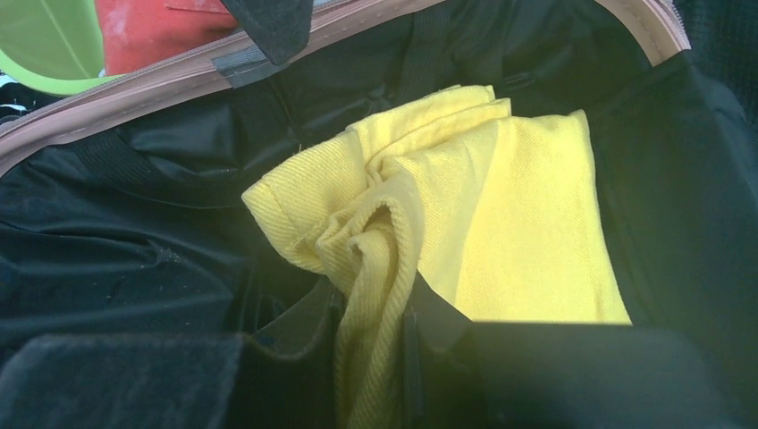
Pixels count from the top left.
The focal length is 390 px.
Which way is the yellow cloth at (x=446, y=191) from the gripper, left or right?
Right.
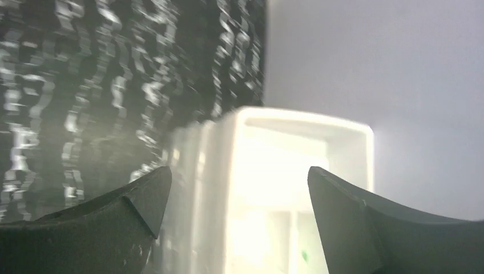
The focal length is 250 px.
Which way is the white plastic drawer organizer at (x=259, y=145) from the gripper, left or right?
Right.
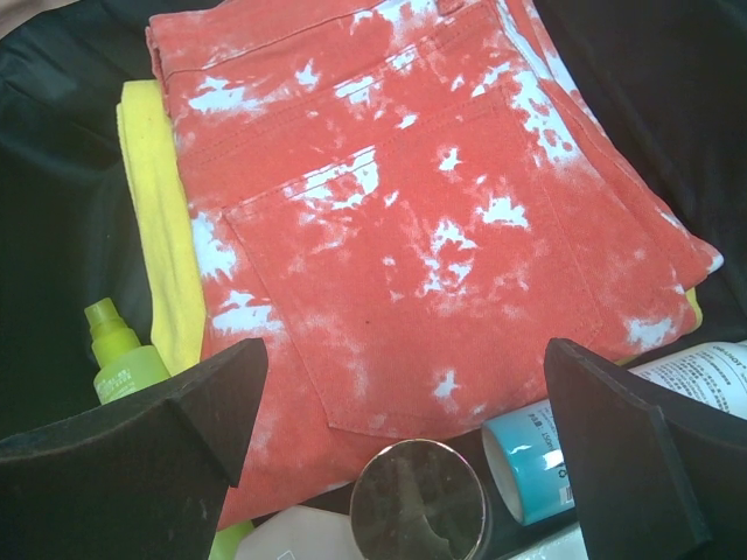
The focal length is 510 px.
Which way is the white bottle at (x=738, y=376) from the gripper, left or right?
Right.
